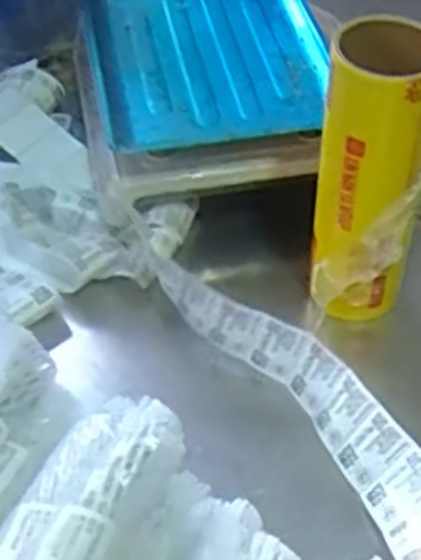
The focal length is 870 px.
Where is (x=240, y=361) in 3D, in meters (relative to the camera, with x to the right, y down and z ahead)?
(0.027, 0.073, 0.781)

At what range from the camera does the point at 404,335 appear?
823 mm

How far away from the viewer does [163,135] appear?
84.8cm

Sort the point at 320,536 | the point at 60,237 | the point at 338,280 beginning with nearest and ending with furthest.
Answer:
the point at 320,536, the point at 338,280, the point at 60,237

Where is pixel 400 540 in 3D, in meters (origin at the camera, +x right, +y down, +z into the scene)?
(0.140, 0.193, 0.630)

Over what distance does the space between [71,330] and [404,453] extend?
1.093 ft

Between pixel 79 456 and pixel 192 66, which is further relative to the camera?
pixel 192 66

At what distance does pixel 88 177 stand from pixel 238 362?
278 mm

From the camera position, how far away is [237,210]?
3.043 ft

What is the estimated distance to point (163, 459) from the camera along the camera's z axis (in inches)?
23.17

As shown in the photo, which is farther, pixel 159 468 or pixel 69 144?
pixel 69 144

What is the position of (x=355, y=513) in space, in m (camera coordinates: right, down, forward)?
(0.117, 0.189, 0.693)

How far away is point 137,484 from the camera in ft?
1.860

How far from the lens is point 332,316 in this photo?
2.763ft

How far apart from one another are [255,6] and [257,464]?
504 millimetres

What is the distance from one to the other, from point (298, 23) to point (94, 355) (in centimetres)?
41.5

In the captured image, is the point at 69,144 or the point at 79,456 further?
the point at 69,144

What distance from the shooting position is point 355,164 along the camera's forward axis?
678 mm

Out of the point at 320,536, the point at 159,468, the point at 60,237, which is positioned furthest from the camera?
the point at 60,237

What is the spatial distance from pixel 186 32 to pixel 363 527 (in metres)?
0.537

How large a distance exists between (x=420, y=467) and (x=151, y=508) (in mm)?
218

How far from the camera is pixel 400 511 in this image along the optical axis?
2.138 ft

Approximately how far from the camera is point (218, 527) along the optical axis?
1.969 ft
